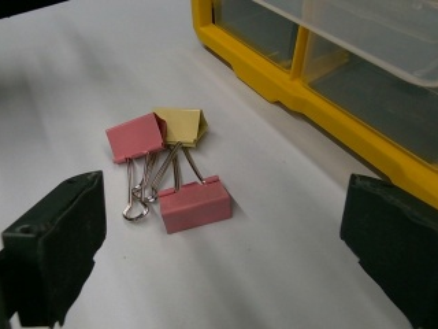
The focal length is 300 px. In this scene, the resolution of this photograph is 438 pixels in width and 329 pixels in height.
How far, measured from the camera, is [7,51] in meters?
0.342

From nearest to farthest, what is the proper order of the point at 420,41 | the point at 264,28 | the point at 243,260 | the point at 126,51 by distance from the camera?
the point at 420,41
the point at 243,260
the point at 264,28
the point at 126,51

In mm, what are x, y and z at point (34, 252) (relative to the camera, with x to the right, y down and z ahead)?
(-38, 18, 58)

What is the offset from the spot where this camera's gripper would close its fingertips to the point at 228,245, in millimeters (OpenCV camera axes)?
(7, 42, 67)

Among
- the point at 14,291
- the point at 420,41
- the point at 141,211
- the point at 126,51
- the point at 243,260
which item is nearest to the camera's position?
the point at 14,291

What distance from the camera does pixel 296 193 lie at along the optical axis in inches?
7.92

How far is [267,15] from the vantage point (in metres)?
0.231

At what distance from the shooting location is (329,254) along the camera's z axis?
17.5cm

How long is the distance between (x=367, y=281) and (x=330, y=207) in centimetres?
4.7

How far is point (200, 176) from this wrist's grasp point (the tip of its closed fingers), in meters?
0.097

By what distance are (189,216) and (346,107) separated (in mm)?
129

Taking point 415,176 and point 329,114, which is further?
point 329,114

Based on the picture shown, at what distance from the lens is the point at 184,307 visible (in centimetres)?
15.8

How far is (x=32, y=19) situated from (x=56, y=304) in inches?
18.09

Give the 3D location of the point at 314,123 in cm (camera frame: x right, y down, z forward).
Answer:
(7.4, -3.2, 24.1)

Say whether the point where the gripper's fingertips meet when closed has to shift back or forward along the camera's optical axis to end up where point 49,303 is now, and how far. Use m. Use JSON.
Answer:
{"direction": "back", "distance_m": 0.052}

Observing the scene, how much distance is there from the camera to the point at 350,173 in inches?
8.28

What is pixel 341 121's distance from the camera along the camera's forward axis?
0.686ft

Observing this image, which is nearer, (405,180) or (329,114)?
(405,180)

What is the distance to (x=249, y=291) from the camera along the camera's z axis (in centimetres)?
16.3

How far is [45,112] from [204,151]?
0.160 meters

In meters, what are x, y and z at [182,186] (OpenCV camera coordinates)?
(-0.024, 0.014, 0.194)

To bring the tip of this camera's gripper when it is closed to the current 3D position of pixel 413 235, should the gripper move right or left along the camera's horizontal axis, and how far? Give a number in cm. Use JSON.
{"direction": "right", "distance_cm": 4.7}

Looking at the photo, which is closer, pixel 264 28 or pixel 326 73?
pixel 326 73

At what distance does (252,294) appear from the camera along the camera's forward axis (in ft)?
0.531

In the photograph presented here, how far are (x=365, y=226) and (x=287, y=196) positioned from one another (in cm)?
11.1

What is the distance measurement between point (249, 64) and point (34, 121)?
20.0cm
